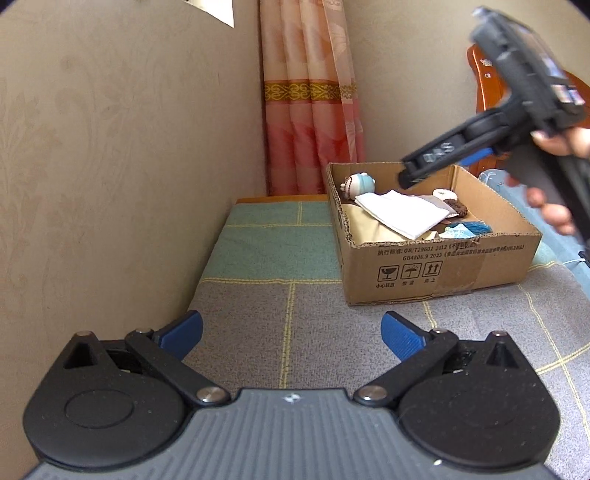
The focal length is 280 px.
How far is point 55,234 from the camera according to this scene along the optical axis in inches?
4.93

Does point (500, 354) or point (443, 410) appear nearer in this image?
point (443, 410)

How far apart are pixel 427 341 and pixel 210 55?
1.511 feet

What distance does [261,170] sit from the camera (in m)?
0.777

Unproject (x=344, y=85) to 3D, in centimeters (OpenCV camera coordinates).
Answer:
(16.5, -50.3, 73.5)

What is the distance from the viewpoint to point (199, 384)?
6.4cm

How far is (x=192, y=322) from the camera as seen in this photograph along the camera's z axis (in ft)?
0.403

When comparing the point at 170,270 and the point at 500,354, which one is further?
the point at 170,270

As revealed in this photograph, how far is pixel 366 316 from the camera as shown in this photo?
26.4cm

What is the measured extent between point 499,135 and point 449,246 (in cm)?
12.3

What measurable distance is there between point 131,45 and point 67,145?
12.1 cm

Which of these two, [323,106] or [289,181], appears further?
[289,181]

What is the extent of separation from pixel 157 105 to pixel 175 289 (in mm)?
201

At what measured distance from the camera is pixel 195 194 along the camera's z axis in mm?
342

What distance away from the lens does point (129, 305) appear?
20.4 centimetres

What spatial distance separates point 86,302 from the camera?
15.2 cm

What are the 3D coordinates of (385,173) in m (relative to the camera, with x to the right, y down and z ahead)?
(0.161, -0.128, 0.440)
